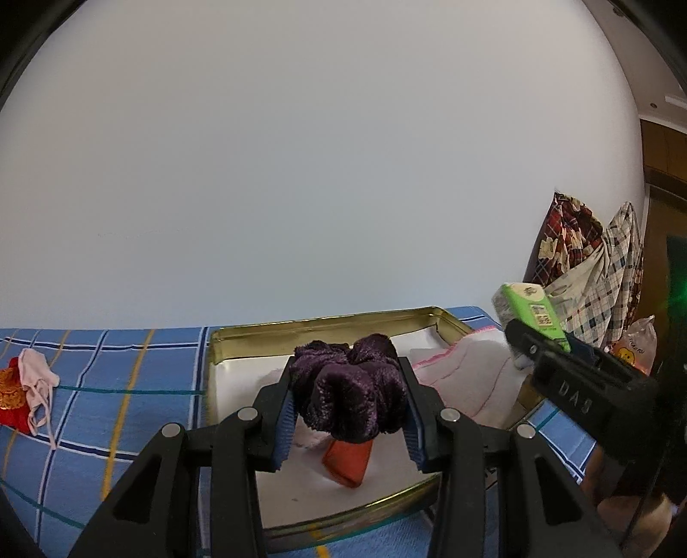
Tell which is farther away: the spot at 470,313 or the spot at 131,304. spot at 470,313
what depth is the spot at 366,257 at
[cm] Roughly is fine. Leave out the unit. 34
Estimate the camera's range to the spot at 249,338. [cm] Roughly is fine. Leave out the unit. 25
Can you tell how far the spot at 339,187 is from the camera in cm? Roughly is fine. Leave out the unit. 29
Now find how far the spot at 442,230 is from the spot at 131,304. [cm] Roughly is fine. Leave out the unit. 43
